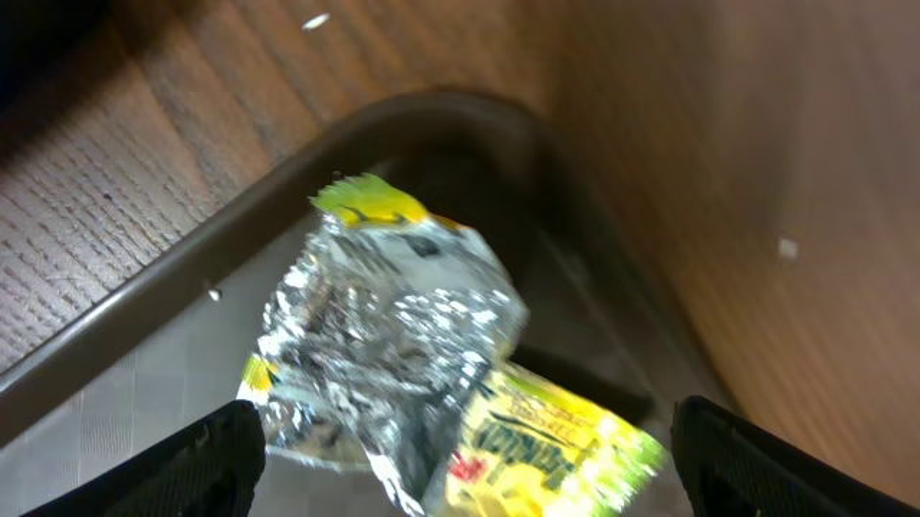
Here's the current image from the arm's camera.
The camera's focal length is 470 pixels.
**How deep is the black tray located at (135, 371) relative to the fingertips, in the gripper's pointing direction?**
0.033 m

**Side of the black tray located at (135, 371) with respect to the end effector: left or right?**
Left

